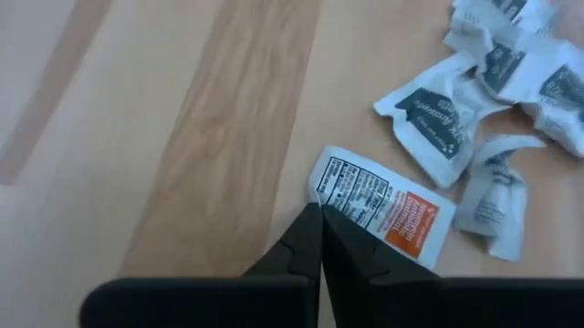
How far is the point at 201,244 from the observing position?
0.104 meters

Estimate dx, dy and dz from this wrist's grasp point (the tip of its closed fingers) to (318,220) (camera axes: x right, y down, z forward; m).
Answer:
(-0.002, -0.002, -0.019)

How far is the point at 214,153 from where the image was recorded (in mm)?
115

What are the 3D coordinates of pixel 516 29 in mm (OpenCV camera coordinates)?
(117, -70, 152)

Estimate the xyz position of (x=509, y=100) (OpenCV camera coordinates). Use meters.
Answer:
(0.102, -0.030, 0.137)

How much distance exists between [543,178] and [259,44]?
0.142 m

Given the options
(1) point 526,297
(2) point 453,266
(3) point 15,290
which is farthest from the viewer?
(2) point 453,266

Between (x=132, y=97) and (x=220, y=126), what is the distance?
0.121ft

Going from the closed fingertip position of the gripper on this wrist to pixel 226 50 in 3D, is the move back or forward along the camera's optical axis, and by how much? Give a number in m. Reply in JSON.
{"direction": "forward", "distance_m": 0.022}

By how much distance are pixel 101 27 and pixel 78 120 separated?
4.4 cm

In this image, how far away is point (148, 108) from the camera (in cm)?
11.7

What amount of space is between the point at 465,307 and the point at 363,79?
0.116 metres

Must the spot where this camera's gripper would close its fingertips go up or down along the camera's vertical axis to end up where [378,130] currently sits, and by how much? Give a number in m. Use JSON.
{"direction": "up", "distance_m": 0.033}

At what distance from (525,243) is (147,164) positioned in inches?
6.08

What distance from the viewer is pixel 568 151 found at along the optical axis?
13.9 centimetres

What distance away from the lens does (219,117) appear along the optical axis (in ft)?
0.395

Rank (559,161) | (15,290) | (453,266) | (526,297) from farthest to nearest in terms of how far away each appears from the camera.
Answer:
(559,161), (453,266), (15,290), (526,297)

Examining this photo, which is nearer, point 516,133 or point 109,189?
point 109,189

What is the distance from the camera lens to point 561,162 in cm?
13.7

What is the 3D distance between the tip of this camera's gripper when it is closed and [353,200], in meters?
0.015

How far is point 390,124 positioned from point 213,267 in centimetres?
9.3

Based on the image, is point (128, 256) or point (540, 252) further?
point (540, 252)

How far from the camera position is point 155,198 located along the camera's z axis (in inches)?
4.22

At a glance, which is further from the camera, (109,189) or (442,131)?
(442,131)

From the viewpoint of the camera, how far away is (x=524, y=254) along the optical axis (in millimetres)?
120

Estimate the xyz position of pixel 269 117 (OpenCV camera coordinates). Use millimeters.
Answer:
(-9, -20, 124)

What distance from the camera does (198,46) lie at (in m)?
0.130
